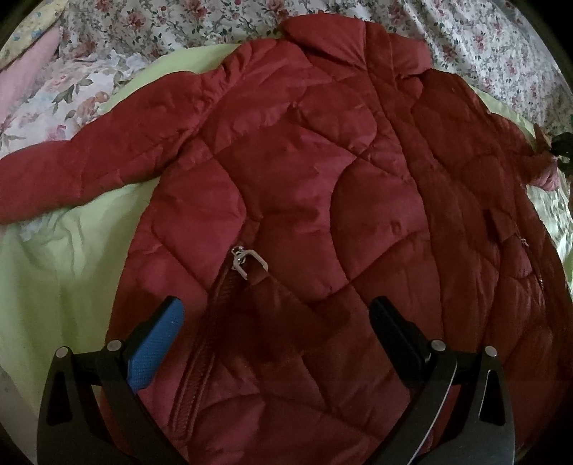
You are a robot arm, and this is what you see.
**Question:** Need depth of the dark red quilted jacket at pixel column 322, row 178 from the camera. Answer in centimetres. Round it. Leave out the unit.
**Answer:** 16

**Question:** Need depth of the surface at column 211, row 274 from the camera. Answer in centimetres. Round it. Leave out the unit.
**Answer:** 14

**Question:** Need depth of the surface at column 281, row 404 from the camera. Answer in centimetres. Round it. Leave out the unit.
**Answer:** 10

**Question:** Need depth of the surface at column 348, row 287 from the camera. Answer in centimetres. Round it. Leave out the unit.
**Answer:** 13

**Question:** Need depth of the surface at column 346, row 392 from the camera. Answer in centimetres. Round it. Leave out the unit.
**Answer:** 10

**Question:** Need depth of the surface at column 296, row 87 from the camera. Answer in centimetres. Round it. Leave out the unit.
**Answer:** 20

